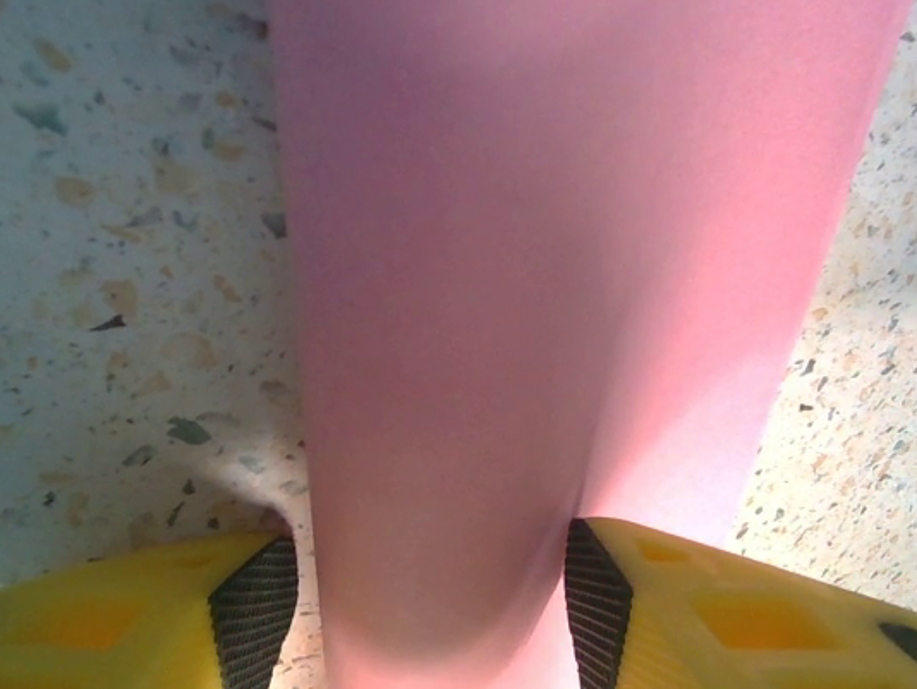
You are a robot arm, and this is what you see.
the paper at (582, 200) left/right of gripper: right
fingertip plane to the paper at (582, 200): 0.8 cm
hand-cam up/down offset from the tool axis to the paper at (582, 200): up: 4.8 cm
